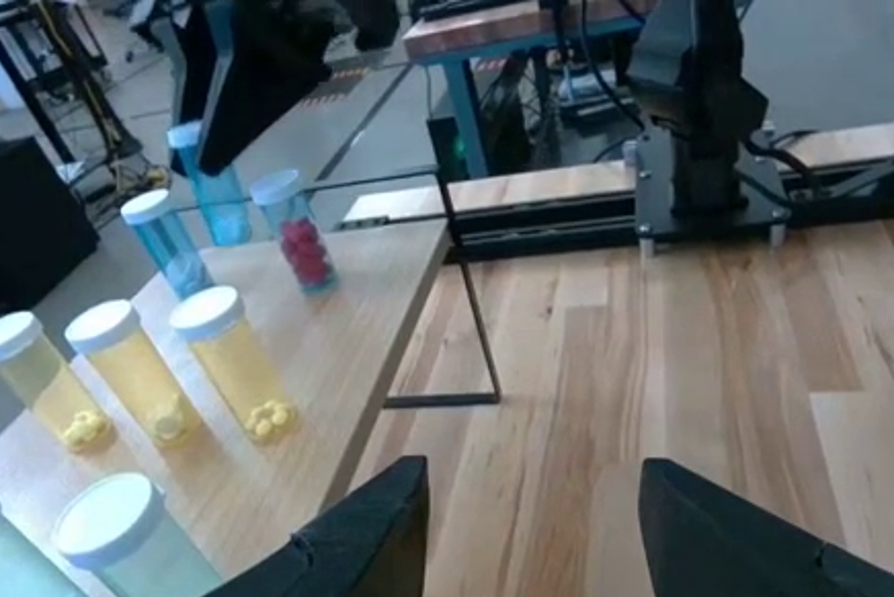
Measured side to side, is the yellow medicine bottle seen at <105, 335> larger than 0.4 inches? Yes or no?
Yes
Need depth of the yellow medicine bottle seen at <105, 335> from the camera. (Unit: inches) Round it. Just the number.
10
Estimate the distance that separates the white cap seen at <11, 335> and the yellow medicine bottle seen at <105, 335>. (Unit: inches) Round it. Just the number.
2
